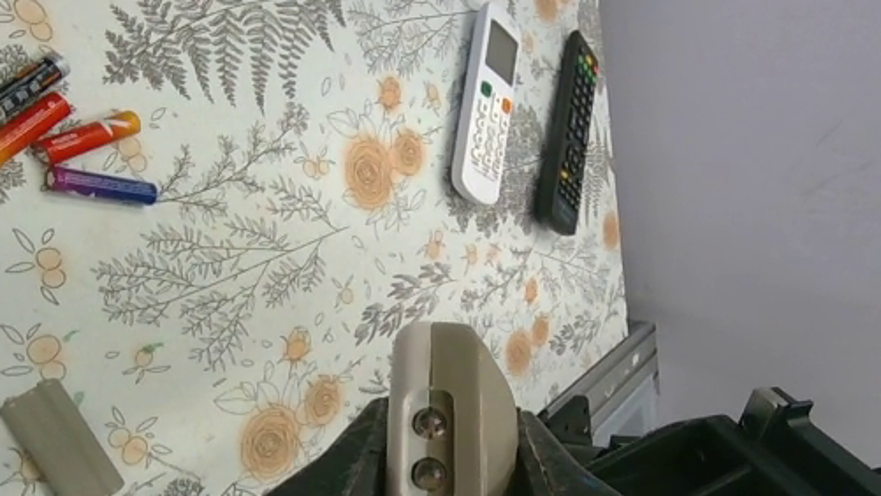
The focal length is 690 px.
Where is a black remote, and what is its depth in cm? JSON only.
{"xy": [568, 138], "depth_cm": 59.2}
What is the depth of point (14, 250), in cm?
26.5
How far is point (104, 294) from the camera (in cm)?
29.5
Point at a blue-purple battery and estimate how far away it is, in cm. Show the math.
Pixel: (64, 180)
Edges: (48, 177), (158, 195)
Size in pixels = √((158 - 48)² + (195 - 177)²) = 111 px
Real size ≈ 4.3 cm
Depth = focal length · real size / size in pixels = 690 · 4.3 / 111 = 26.7 cm
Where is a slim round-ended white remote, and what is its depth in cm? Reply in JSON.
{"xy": [489, 94], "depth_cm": 48.8}
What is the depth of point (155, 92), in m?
0.309
